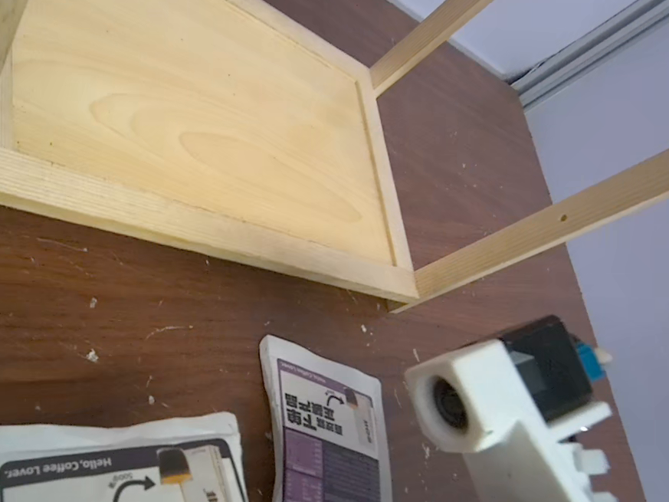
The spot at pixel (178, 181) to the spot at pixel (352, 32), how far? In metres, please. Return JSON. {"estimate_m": 0.297}
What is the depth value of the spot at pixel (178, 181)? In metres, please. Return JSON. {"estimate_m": 0.256}
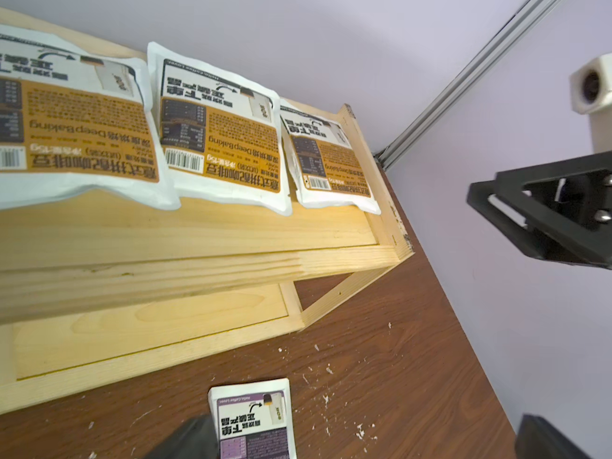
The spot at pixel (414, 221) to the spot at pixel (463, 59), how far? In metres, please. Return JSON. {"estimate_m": 0.349}
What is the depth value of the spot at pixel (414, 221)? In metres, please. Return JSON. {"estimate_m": 0.765}
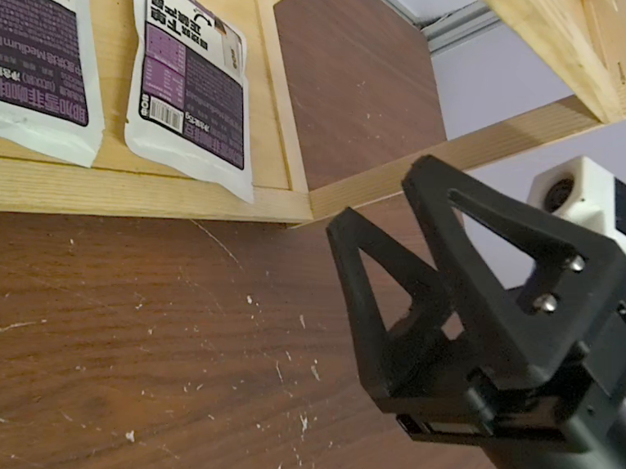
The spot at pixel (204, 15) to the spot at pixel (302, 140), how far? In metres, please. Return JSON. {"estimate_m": 0.137}
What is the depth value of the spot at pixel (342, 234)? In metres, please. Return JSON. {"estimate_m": 0.261}
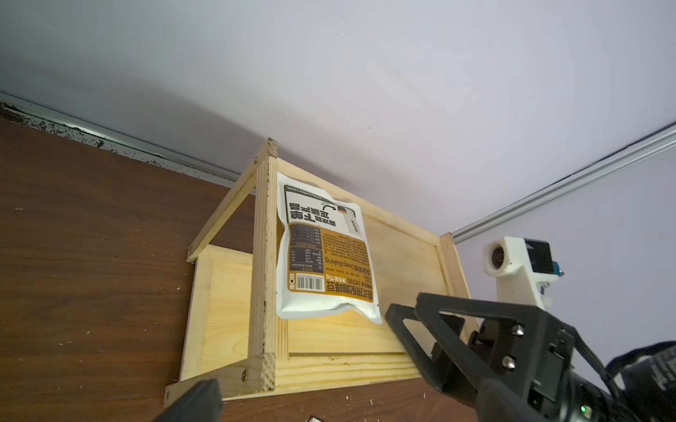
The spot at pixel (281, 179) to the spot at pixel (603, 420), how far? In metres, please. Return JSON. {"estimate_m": 0.272}
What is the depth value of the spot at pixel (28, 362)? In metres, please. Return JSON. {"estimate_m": 0.243}
